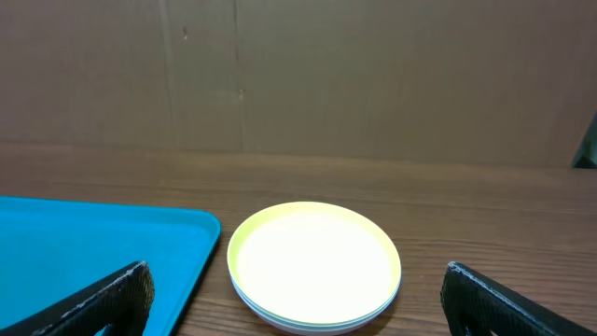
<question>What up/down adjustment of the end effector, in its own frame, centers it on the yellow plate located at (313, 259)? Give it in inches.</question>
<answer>6.5 in down</answer>
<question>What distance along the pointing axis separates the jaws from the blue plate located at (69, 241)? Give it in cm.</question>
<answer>23.1 cm</answer>
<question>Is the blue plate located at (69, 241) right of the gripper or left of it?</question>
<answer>left</answer>
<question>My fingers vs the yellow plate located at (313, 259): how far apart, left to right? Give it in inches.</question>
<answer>0.7 in right</answer>
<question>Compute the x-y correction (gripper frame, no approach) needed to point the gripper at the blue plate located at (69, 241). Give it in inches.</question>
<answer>11.3 in left / 6.7 in down</answer>
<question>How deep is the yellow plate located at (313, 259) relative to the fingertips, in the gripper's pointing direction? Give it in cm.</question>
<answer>19.4 cm</answer>
